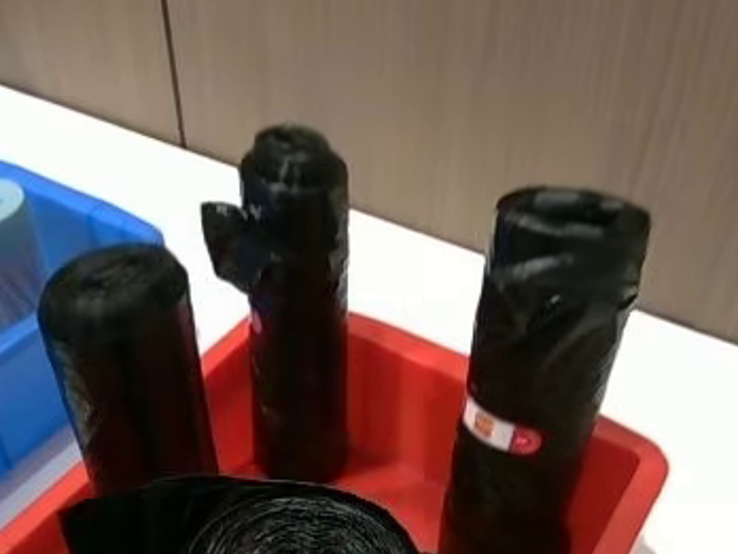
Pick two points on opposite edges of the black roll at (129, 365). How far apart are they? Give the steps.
True size ~ 4.0 cm
Edges: (58, 379), (198, 352)
Size in pixels = sqrt((198 - 58)**2 + (379 - 352)**2) = 143 px
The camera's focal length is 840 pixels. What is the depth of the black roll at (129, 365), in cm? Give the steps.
Distance = focal length * true size / size in pixels = 840 * 4.0 / 143 = 23.5 cm
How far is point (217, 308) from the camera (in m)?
0.492
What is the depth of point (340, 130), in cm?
52.8
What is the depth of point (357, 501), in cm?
15.6
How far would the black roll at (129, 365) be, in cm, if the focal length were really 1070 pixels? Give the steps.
Distance = focal length * true size / size in pixels = 1070 * 4.0 / 143 = 29.9 cm
